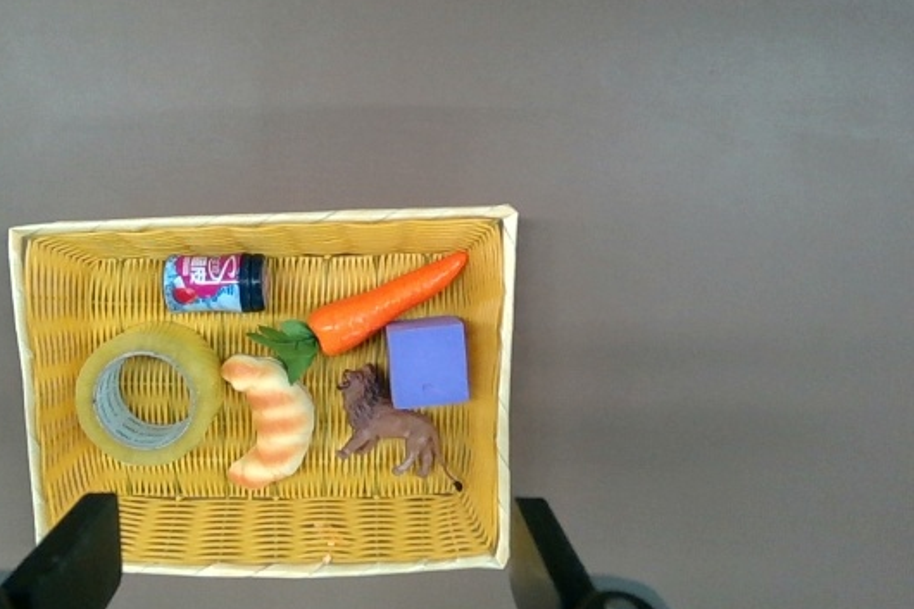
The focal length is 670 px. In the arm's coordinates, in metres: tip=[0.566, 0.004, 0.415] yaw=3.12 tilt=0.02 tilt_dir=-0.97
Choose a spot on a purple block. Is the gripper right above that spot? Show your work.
Purple block: at (428, 375)
Going straight down, the gripper lands at: (354, 296)
Gap right in the image ≈ 0.057 m
Gap up in the image ≈ -0.058 m
Image right, in the arm's axes = (cos(yaw), sin(yaw)) = (cos(3.12), sin(3.12)) = (-1.000, 0.022)
Image up, in the arm's axes = (-sin(yaw), cos(yaw)) = (-0.022, -1.000)
Move = gap right · image right + gap up · image up = 0.057 · (-1.000, 0.022) + (-0.058) · (-0.022, -1.000) = (-0.056, 0.059) m
New position = tip + move = (0.566, 0.004) + (-0.056, 0.059) = (0.510, 0.063) m
Distance to move = √((-0.056)² + 0.059²) = 0.081 m
Lined up (within 0.02 m)? 0.081 ≥ 0.02, so no
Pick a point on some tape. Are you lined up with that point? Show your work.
Tape: at (118, 432)
Going straight down, the gripper lands at: (354, 296)
Gap right in the image ≈ -0.195 m
Gap up in the image ≈ -0.109 m
Image right, in the arm's axes = (cos(yaw), sin(yaw)) = (cos(3.12), sin(3.12)) = (-1.000, 0.022)
Image up, in the arm's axes = (-sin(yaw), cos(yaw)) = (-0.022, -1.000)
Move = gap right · image right + gap up · image up = -0.195 · (-1.000, 0.022) + (-0.109) · (-0.022, -1.000) = (0.197, 0.105) m
New position = tip + move = (0.566, 0.004) + (0.197, 0.105) = (0.763, 0.109) m
Distance to move = √(0.197² + 0.105²) = 0.223 m
Lined up (within 0.02 m)? 0.223 ≥ 0.02, so no
